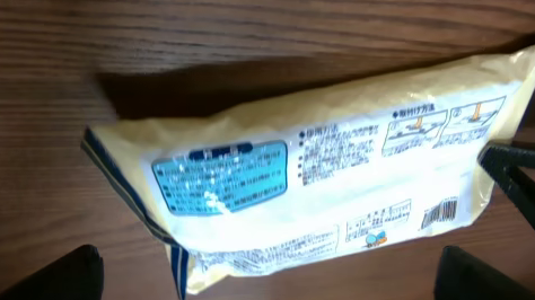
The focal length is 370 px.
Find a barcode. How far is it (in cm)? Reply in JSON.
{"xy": [443, 213], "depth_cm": 24.4}
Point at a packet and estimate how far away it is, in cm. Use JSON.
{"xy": [322, 174], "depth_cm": 18.2}
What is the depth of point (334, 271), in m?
0.309
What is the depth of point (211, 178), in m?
0.157
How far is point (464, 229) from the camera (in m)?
0.297
